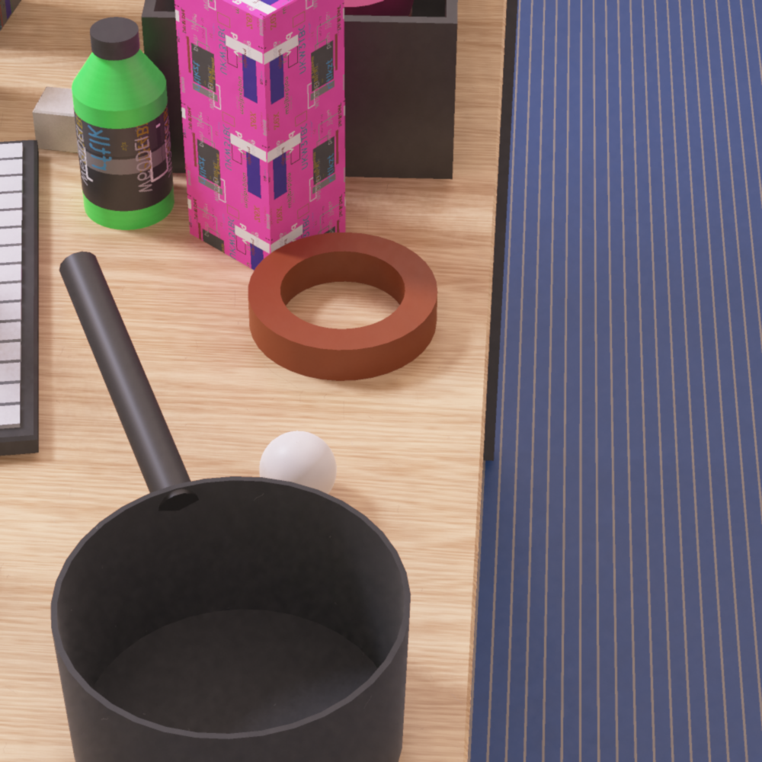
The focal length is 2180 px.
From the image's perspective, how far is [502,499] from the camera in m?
2.386

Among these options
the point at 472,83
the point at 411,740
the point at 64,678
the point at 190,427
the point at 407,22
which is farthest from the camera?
the point at 472,83

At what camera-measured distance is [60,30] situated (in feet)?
5.225

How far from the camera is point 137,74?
4.430ft

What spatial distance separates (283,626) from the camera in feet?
3.740

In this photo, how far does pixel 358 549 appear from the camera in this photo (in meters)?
1.086

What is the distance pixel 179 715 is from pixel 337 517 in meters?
0.128

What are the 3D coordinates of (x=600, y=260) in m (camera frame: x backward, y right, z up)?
(-2.712, 0.273, 0.149)

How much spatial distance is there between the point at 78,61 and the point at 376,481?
0.487 m

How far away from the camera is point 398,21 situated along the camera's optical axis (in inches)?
54.16

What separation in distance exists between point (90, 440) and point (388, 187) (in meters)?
0.304

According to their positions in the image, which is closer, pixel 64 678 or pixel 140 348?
pixel 64 678

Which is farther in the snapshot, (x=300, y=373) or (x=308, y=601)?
(x=300, y=373)

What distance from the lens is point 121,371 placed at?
1.133 metres

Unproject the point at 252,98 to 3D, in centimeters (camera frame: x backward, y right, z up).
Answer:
(-128.8, -7.6, 16.7)

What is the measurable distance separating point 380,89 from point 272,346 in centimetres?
20.9

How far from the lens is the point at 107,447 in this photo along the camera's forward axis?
4.103 ft
